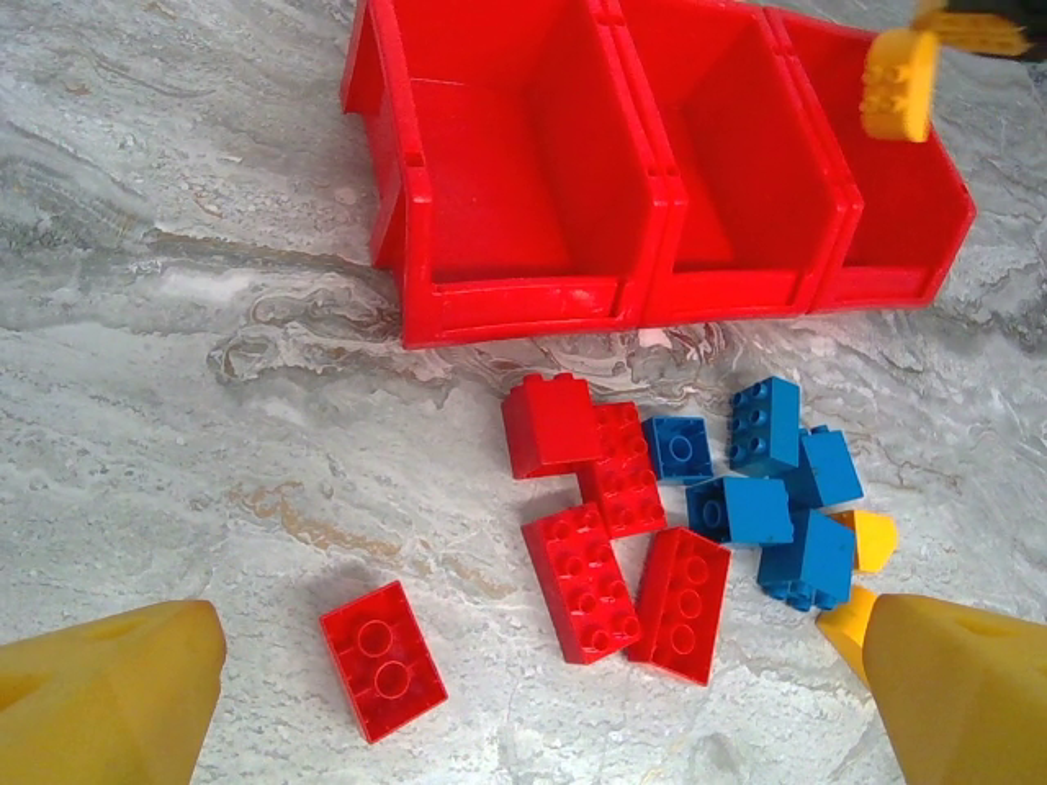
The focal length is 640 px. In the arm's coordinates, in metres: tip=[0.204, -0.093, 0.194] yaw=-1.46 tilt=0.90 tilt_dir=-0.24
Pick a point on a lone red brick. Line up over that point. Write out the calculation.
Lone red brick: pixel (380, 659)
Spot straight below the gripper: (364, 644)
Gap right in the picture ≈ 0.007 m
Gap up in the picture ≈ -0.005 m
Picture right, in the arm's axes = (cos(yaw), sin(yaw)) = (cos(-1.46), sin(-1.46)) = (0.111, -0.994)
Picture up, in the arm's axes = (-sin(yaw), cos(yaw)) = (0.994, 0.111)
Move = gap right × picture right + gap up × picture up = 0.007 × (0.111, -0.994) + (-0.005) × (0.994, 0.111) = (-0.004, -0.008) m
Goal = tip + move = (0.204, -0.093) + (-0.004, -0.008) = (0.200, -0.101) m
Distance to move = √((-0.004)² + (-0.008)²) = 0.009 m
Lined up before the move (within 0.02 m)? 0.009 < 0.02, so yes
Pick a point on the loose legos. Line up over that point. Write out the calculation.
Loose legos: pixel (581, 579)
Spot straight below the gripper: (364, 644)
Gap right in the picture ≈ 0.091 m
Gap up in the picture ≈ 0.027 m
Picture right, in the arm's axes = (cos(yaw), sin(yaw)) = (cos(-1.46), sin(-1.46)) = (0.111, -0.994)
Picture up, in the arm's axes = (-sin(yaw), cos(yaw)) = (0.994, 0.111)
Move = gap right × picture right + gap up × picture up = 0.091 × (0.111, -0.994) + 0.027 × (0.994, 0.111) = (0.037, -0.087) m
Goal = tip + move = (0.204, -0.093) + (0.037, -0.087) = (0.241, -0.180) m
Distance to move = √(0.037² + (-0.087)²) = 0.095 m
Lined up before the move (within 0.02 m)? 0.095 ≥ 0.02, so no
